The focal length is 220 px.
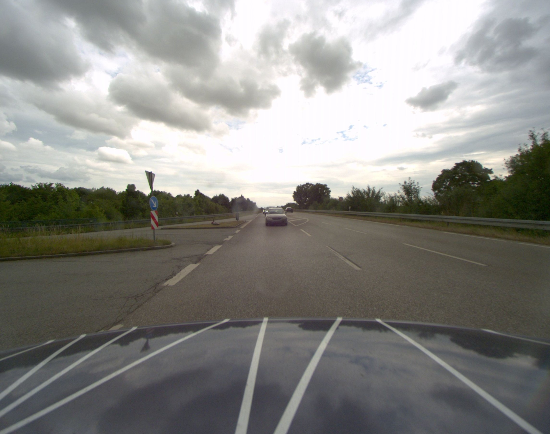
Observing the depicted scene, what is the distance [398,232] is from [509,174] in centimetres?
548

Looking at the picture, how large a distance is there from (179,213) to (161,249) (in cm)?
2324

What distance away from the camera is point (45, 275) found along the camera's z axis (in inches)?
221

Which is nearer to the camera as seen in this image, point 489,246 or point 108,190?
point 489,246

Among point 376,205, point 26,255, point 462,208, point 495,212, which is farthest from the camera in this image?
point 376,205

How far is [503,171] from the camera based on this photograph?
1120 cm

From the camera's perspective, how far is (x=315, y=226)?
16.8m

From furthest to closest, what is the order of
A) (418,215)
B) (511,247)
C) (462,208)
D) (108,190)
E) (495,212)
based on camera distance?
(108,190) → (418,215) → (462,208) → (495,212) → (511,247)

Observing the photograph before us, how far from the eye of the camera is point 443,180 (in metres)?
39.0

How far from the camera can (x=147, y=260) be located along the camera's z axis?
7.10 meters

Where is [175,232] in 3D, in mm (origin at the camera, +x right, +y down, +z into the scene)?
(-7075, 1098, 15142)

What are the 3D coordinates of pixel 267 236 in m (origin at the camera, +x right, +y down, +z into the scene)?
(-0.45, 1.07, 12.25)

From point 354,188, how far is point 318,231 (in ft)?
56.4

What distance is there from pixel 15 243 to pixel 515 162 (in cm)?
2211

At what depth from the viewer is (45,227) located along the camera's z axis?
19.2 metres

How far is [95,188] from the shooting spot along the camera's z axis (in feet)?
212

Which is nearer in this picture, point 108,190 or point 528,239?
point 528,239

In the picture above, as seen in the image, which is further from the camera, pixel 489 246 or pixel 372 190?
pixel 372 190

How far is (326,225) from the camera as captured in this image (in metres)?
17.6

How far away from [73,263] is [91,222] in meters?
17.1

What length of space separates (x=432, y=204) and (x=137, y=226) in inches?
997

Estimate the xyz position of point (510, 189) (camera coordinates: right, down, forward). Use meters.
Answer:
(11.11, -1.31, 10.80)

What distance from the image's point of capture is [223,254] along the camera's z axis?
25.9ft
